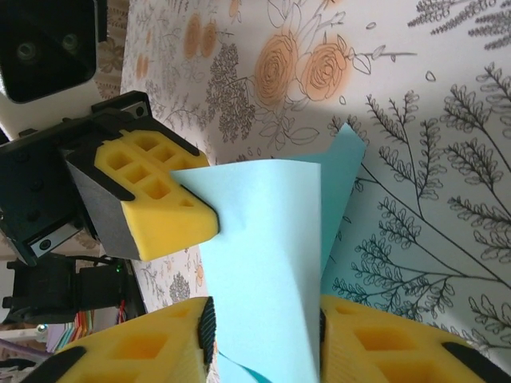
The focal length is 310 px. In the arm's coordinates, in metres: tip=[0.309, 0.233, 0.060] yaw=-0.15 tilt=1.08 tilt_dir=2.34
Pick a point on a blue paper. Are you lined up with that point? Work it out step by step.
Blue paper: at (341, 159)
Where the gripper would land if lowered vertically: (368, 289)
Gap right in the image ≈ 0.002 m
Gap up in the image ≈ 0.050 m
Image right, in the arm's axes = (cos(yaw), sin(yaw)) = (cos(-0.15), sin(-0.15)) = (0.989, -0.149)
Image up, in the arm's axes = (-sin(yaw), cos(yaw)) = (0.149, 0.989)
Move = gap right × image right + gap up × image up = 0.002 × (0.989, -0.149) + 0.050 × (0.149, 0.989) = (0.009, 0.049) m
New position = tip + move = (0.309, 0.233) + (0.009, 0.049) = (0.318, 0.282) m
Length of the move = √(0.009² + 0.049²) = 0.050 m
Lined up (within 0.02 m)? 0.050 ≥ 0.02, so no
